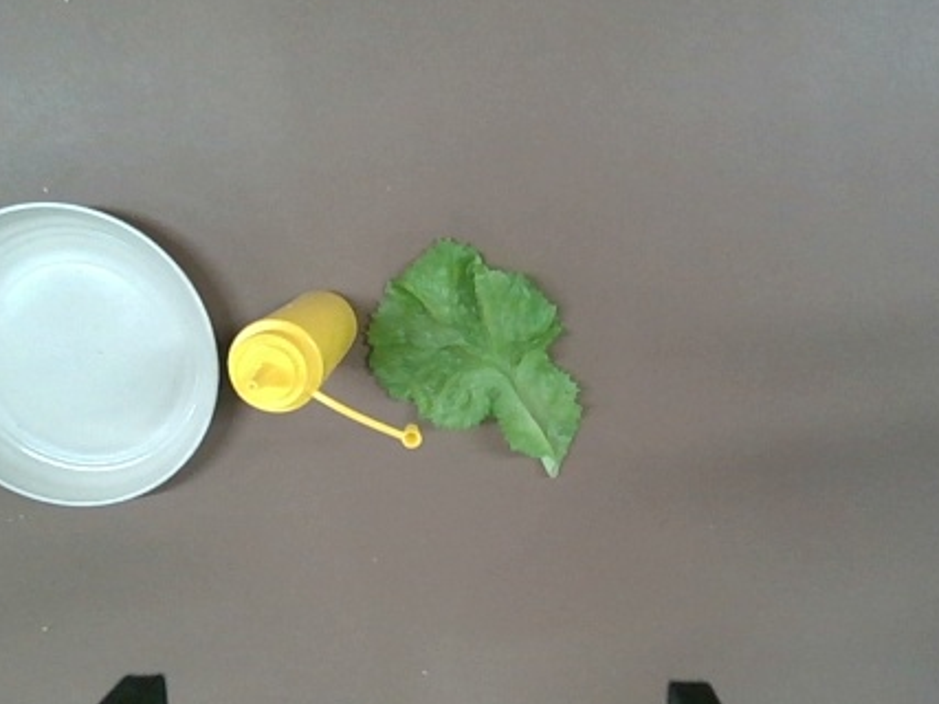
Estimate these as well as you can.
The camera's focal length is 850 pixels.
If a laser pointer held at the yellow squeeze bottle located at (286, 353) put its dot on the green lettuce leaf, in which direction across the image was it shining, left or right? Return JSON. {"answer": "right"}
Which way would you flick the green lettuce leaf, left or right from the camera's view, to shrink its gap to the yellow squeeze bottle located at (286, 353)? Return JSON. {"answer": "left"}
